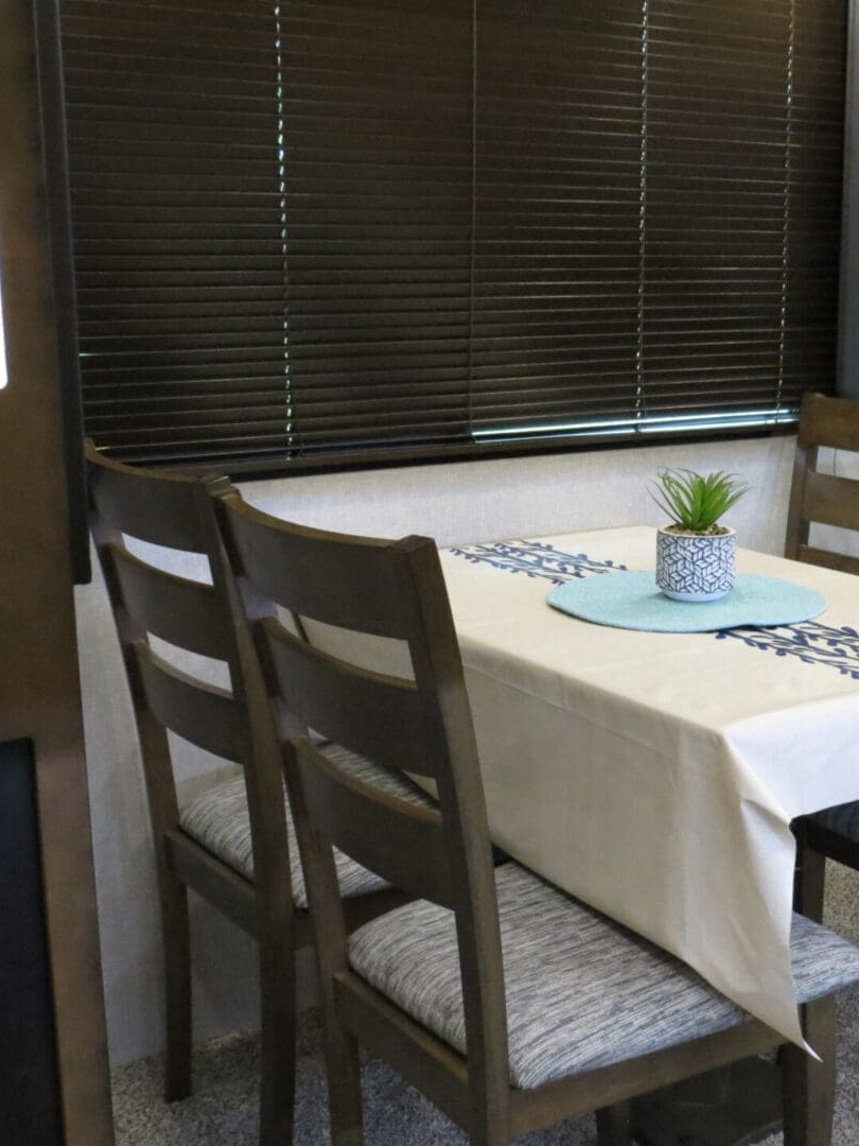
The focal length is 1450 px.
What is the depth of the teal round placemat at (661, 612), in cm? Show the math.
Opposite edges: (547, 598), (826, 607)
Physical size ≈ 37.7 cm
Apparent size = √((826 - 547)² + (607 - 598)²) = 279 px
Depth = focal length × physical size / apparent size = 1450 × 37.7 / 279 = 195.9 cm
